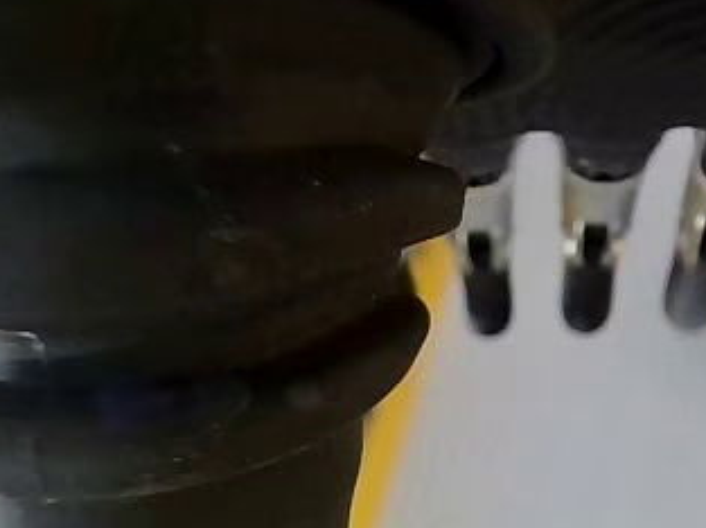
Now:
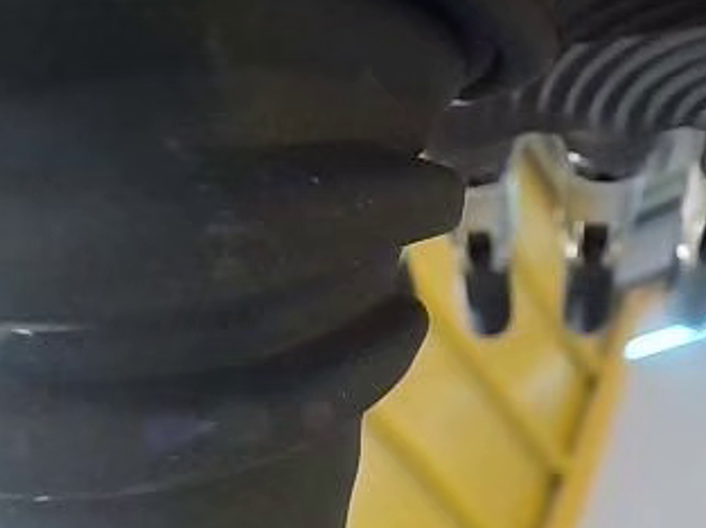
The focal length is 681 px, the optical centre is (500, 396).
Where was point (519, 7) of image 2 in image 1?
on the gripper
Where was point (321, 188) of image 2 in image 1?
on the gripper
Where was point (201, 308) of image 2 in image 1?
on the gripper
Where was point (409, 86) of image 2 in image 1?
on the gripper
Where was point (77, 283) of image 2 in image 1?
on the gripper
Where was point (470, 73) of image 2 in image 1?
on the gripper
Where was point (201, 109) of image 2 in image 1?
on the gripper
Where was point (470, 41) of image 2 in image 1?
on the gripper
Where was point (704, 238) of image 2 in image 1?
on the gripper
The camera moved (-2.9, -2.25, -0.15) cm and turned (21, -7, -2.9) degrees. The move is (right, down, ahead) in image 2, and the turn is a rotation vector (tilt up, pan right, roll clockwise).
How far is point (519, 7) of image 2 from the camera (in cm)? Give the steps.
Same point in image 1: it moves with the camera, so can't triangulate
Estimated depth ≈ 6.6 cm
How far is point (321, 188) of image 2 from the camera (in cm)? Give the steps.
Same point in image 1: it moves with the camera, so can't triangulate
Estimated depth ≈ 6.0 cm
